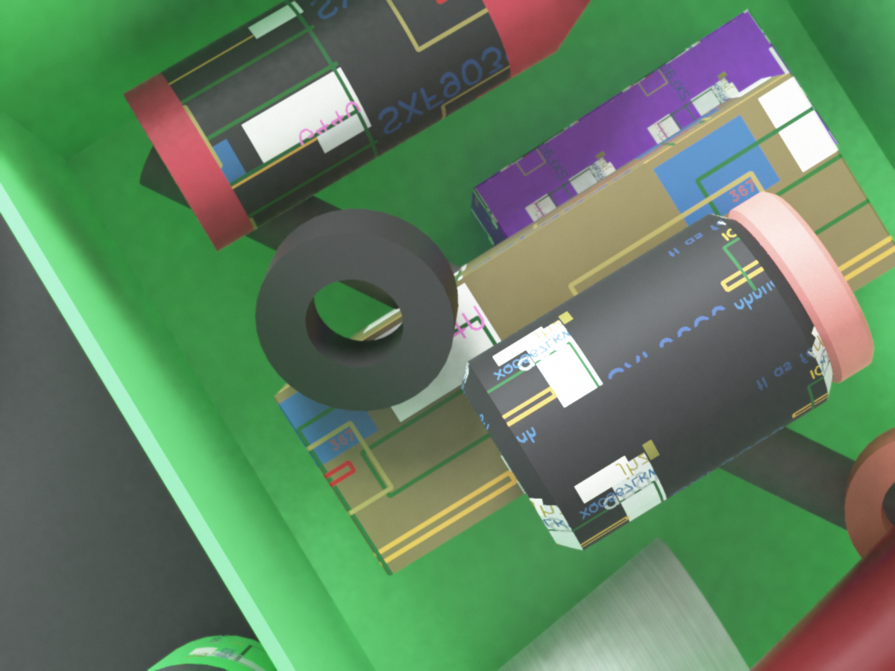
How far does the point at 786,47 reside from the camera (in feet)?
2.539

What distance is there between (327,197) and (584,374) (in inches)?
9.53

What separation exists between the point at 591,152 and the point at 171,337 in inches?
7.51

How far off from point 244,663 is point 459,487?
11.7cm

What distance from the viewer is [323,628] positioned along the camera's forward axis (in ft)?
2.198

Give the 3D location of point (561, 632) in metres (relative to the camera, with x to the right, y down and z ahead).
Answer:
(0.043, 0.113, 0.703)

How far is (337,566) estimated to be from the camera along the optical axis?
760mm

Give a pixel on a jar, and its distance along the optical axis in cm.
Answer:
[669,367], 55.4 cm

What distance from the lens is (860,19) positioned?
2.312ft

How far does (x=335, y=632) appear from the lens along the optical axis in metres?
0.700

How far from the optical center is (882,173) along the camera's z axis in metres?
0.771

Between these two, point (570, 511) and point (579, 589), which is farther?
point (579, 589)

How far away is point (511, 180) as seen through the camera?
701 mm

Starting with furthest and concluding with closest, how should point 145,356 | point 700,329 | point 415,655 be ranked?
point 415,655
point 145,356
point 700,329

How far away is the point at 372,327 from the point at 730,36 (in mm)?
178

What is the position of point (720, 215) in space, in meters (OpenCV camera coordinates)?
(0.091, -0.040, 0.621)

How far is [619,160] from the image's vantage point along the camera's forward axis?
2.300ft

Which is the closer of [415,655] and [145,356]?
[145,356]
